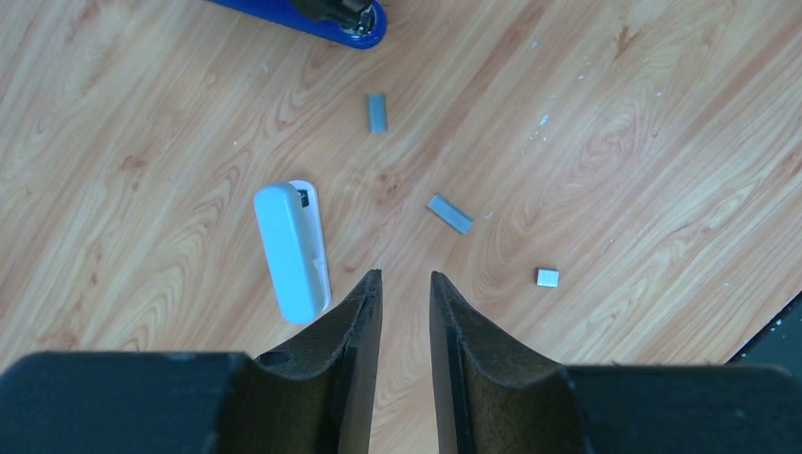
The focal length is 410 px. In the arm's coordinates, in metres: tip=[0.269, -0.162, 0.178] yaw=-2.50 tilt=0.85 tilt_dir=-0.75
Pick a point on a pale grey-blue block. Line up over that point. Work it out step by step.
Pale grey-blue block: pixel (458, 219)
Going straight down, the gripper lands at: (447, 241)
Offset right in the picture: about 0.008 m
Offset up in the picture: about 0.017 m
Picture right, in the arm's axes = (cos(yaw), sin(yaw)) = (cos(-2.50), sin(-2.50)) = (-0.801, -0.598)
Picture up, in the arm's axes = (-sin(yaw), cos(yaw)) = (0.598, -0.801)
Move = offset right * picture right + offset up * picture up = 0.008 * (-0.801, -0.598) + 0.017 * (0.598, -0.801) = (0.004, -0.018) m
Target = tip + move = (0.269, -0.162) + (0.004, -0.018) = (0.273, -0.180) m
Distance to move = sqrt(0.004^2 + (-0.018)^2) = 0.018 m
Lined up already (within 0.02 m)? 0.018 < 0.02, so yes
